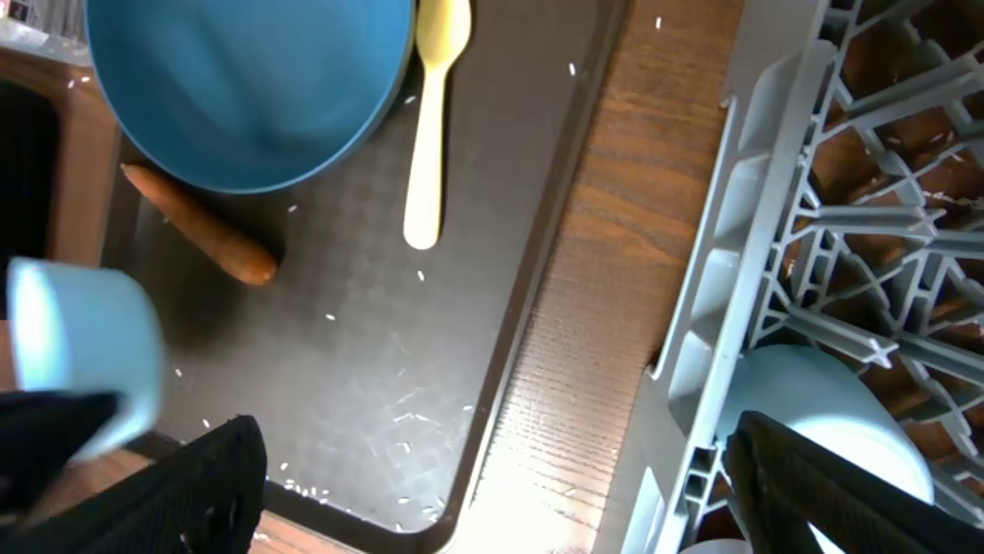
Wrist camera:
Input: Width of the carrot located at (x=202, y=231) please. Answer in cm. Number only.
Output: 2.5
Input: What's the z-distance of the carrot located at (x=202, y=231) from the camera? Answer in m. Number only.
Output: 0.318
